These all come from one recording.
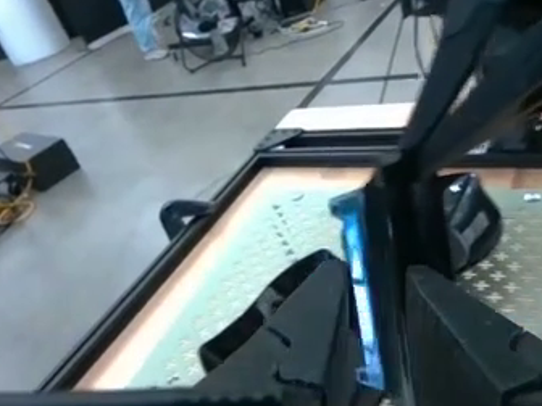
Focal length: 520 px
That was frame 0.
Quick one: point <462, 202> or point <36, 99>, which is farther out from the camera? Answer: Point <36, 99>.
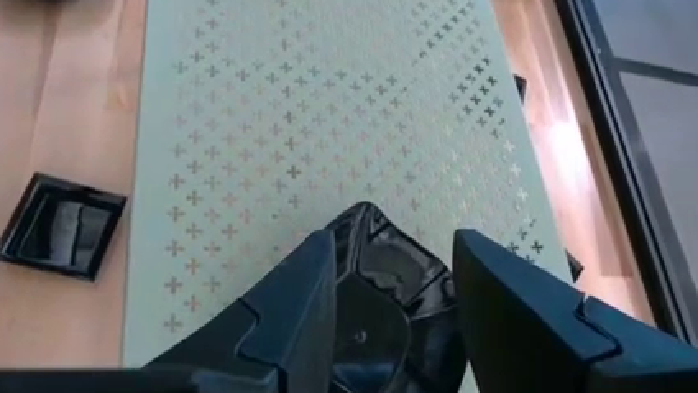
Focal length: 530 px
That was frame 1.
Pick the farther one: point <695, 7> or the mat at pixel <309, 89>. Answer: Point <695, 7>.
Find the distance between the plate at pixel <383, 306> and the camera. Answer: 0.23 metres.
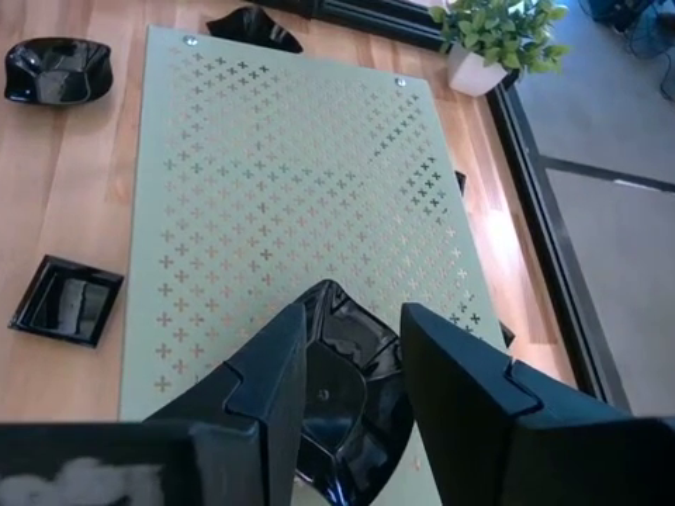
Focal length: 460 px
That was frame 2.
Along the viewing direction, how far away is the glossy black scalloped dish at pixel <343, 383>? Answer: 0.23 metres.
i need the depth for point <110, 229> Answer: 0.39 metres.
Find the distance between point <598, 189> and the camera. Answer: 2.22 metres.
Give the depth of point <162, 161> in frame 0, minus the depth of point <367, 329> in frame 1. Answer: 2.73 metres.
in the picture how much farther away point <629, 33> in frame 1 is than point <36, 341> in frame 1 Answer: 1.87 metres.
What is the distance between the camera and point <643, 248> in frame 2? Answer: 2.13 metres.
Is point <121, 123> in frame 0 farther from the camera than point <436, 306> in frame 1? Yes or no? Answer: Yes.
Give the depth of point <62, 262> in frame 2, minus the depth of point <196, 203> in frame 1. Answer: 0.11 metres.
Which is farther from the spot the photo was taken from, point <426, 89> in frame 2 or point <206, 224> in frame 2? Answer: Point <426, 89> in frame 2.
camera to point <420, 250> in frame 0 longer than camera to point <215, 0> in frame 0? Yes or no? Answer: No.
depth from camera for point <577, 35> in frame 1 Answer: 0.63 metres.
